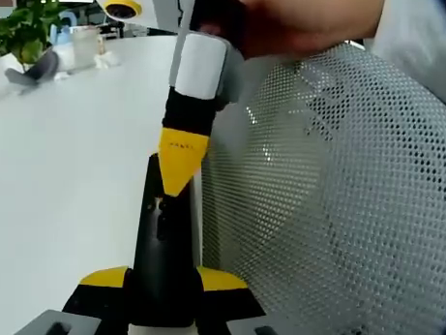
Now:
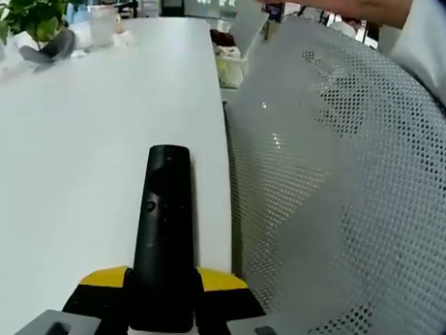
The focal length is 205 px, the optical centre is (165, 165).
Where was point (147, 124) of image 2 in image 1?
[126, 145]
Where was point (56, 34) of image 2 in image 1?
[41, 56]
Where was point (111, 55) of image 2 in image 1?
[94, 76]
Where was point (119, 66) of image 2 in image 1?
[101, 87]
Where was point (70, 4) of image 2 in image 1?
[53, 25]
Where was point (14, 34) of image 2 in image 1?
[0, 56]
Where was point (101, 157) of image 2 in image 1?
[78, 181]
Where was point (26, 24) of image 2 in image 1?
[12, 46]
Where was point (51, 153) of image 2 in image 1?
[30, 178]
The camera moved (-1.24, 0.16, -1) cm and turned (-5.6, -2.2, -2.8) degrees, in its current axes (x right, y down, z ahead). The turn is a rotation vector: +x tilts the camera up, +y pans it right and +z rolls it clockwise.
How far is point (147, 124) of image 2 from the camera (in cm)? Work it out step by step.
Match in image 1: (126, 145)
Lens distortion: small
With the camera's turn undone = (126, 145) rotated by (5.6, 2.2, 2.8) degrees = (135, 123)
Disparity in x = 135 - 147 = -12 px
Pixels from centre = 135 - 165 = -30 px
Depth = (focal length * move right - pixels from centre * move ahead) / disparity = (205 * (-1.24) - (-30) * (-1)) / (-12) = (-254.2 - 30) / (-12) = -284.2 / (-12) = 23.7 cm
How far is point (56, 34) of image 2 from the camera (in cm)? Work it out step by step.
Match in image 1: (41, 56)
Lens distortion: too large to triangulate
Estimated depth ~ 46.2 cm
